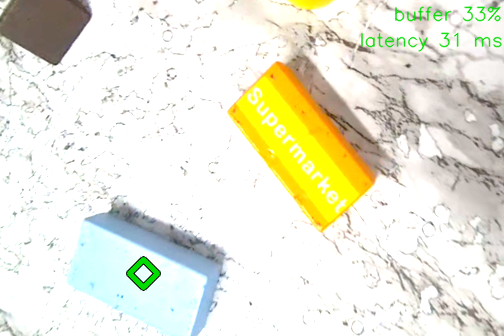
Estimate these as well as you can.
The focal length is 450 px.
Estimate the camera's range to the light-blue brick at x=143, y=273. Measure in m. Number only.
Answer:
0.19
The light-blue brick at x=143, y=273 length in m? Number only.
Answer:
0.06
